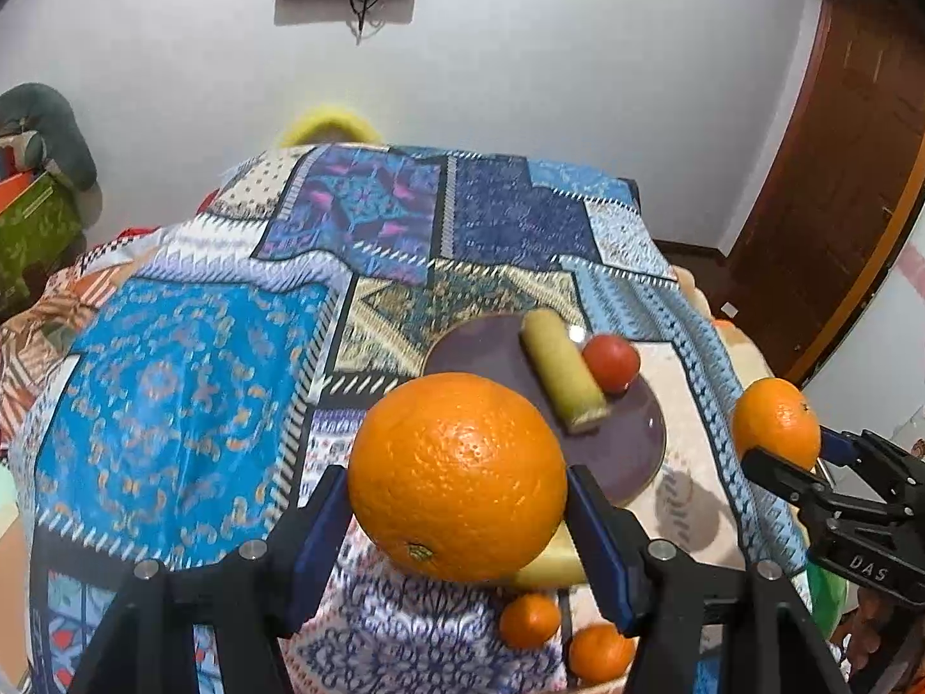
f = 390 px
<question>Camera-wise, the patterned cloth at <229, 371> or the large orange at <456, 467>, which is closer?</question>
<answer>The large orange</answer>
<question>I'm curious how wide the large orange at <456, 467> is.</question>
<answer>5.7 cm</answer>
